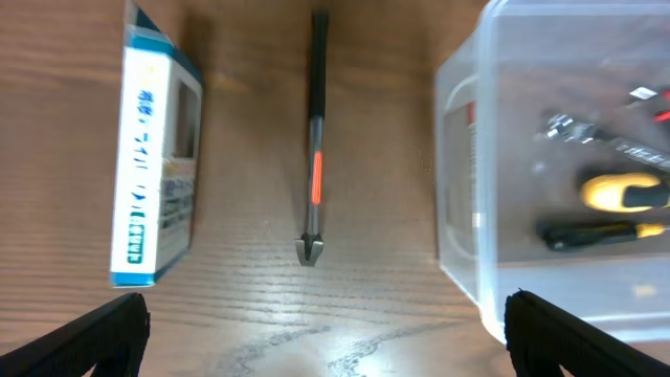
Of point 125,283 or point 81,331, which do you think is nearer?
point 81,331

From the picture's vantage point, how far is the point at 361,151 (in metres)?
0.27

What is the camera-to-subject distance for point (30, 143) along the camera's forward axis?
245 millimetres

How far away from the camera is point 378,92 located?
0.865 ft

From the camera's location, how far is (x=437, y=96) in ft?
0.87

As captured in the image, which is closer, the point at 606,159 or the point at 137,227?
the point at 137,227

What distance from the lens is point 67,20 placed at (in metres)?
0.24

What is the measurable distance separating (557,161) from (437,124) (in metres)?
0.11

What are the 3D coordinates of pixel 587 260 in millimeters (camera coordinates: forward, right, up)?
(282, 210, -60)

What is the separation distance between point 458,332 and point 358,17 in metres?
0.26

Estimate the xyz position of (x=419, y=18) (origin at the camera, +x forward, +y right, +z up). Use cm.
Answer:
(26.3, 6.3, 13.3)

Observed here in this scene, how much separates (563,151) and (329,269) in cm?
21.3

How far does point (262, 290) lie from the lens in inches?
10.37

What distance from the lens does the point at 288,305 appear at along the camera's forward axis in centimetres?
26.6

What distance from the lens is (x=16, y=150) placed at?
24.5 centimetres

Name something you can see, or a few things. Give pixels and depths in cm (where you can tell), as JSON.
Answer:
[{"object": "small blue-and-white box", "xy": [157, 147], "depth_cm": 17.9}, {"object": "orange band", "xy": [316, 178]}]
